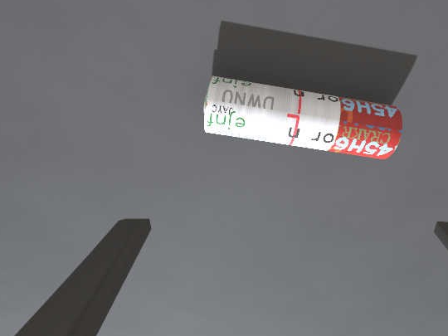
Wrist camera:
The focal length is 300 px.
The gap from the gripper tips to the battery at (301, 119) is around 36 millimetres.
